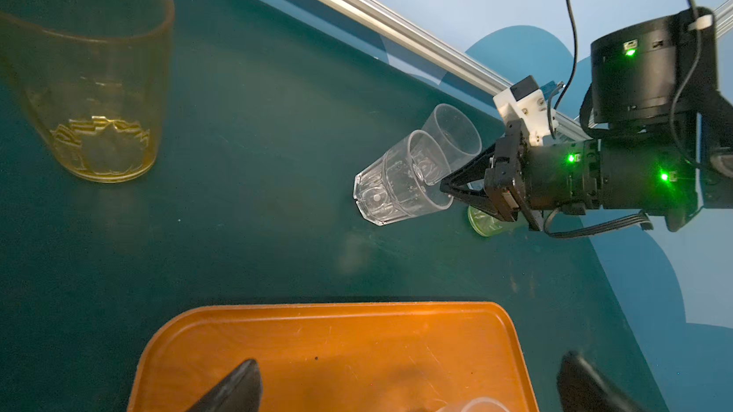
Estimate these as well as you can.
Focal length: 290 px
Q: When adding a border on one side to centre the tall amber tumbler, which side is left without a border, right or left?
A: right
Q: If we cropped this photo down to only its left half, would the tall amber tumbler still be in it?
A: yes
